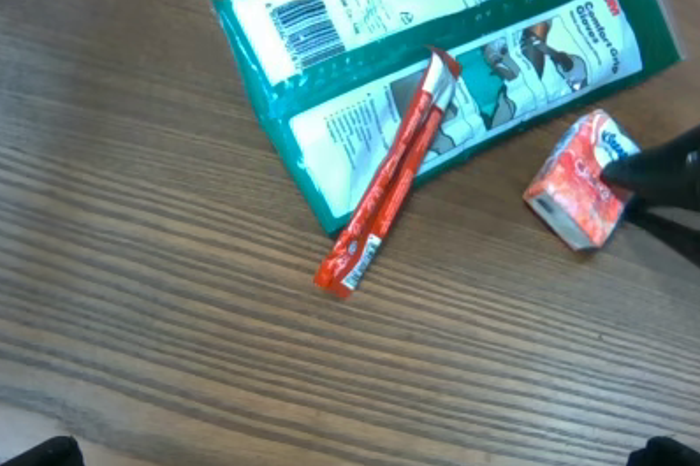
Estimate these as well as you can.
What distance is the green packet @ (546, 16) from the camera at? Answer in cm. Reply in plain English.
The distance between the lens and the green packet @ (546, 16) is 35.9 centimetres.
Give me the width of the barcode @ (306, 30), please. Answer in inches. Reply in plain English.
The physical width of the barcode @ (306, 30) comes out to 1.1 inches.
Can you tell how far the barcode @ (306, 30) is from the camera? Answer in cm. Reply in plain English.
Measured from the camera, the barcode @ (306, 30) is 31.3 centimetres away.
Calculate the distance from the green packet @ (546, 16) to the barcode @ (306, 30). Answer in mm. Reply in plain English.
The 3D distance between the green packet @ (546, 16) and the barcode @ (306, 30) comes to 156 millimetres.
